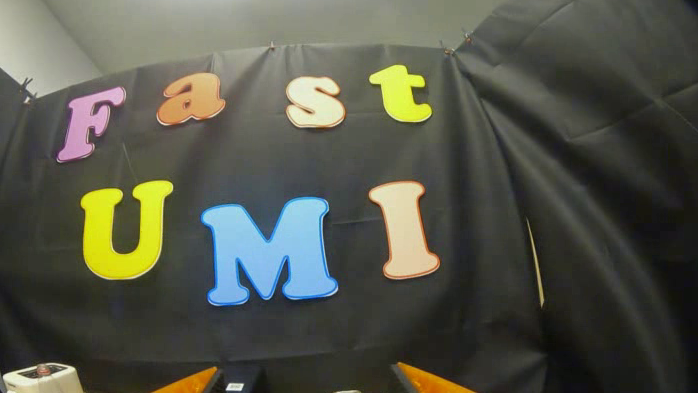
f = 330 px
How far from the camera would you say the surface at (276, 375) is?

0.643 meters

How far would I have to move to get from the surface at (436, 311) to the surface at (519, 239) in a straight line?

0.329 meters

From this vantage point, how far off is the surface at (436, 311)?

0.749 meters

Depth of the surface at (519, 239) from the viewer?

0.803 meters

